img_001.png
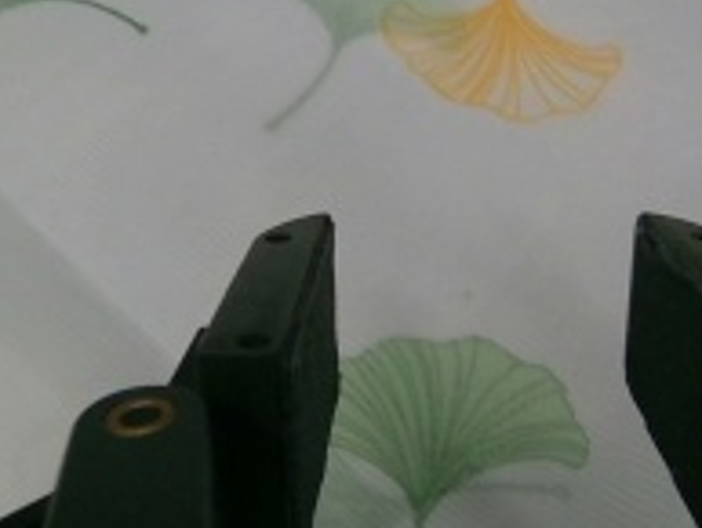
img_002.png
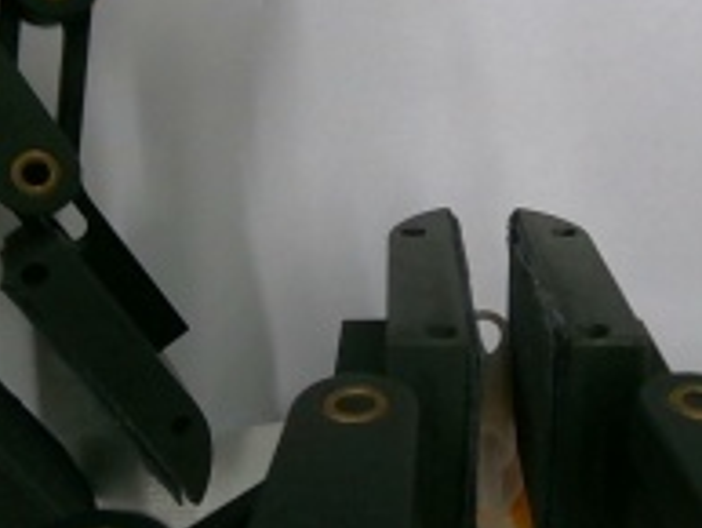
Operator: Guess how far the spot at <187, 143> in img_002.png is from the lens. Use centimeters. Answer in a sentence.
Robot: I'd estimate 14.4cm.
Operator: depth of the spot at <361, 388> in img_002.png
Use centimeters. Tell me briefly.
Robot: 6.8cm from the camera.
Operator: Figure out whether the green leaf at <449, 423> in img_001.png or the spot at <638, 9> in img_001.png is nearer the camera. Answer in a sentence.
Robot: The green leaf at <449, 423> in img_001.png is closer.
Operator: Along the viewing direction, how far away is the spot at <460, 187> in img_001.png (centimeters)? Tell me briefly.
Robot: Around 18.1cm.
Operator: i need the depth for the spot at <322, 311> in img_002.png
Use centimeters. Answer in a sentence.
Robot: It's roughly 13.1cm from the lens.
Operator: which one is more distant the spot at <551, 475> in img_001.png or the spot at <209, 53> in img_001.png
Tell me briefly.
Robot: The spot at <209, 53> in img_001.png.
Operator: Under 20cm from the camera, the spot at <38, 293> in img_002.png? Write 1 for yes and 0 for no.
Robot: 1
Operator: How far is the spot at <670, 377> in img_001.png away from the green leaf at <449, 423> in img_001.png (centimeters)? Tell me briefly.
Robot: Around 7.4cm, point to point.
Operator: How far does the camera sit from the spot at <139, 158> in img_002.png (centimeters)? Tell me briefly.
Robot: 14.4cm or so.
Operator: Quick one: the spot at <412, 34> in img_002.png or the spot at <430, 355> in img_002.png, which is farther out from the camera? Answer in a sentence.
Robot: The spot at <412, 34> in img_002.png lies farther out.
